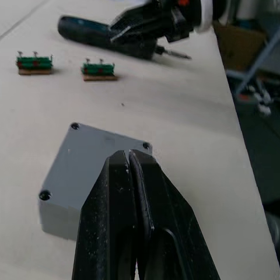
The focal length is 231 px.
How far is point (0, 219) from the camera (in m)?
0.185
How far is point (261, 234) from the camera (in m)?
0.215
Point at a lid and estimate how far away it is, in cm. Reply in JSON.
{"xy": [94, 158], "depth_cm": 17.5}
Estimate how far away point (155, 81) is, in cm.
35.7
